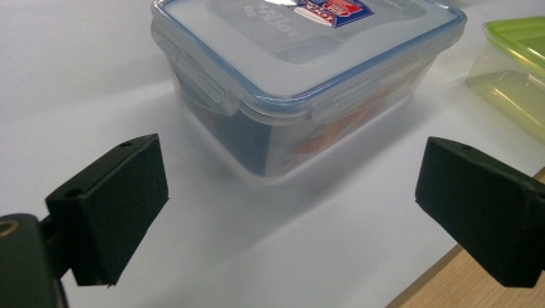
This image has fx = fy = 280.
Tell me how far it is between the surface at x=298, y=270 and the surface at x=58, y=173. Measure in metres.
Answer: That's roughly 0.145 metres.
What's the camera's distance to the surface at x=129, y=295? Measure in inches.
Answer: It's roughly 4.8 inches from the lens.
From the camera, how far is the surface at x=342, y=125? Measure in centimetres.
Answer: I'd estimate 17.9 centimetres.
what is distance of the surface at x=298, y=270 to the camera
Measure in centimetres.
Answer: 13.8 centimetres from the camera.
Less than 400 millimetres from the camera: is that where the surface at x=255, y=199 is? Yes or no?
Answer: yes
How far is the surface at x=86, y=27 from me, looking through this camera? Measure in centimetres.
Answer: 25.6 centimetres.
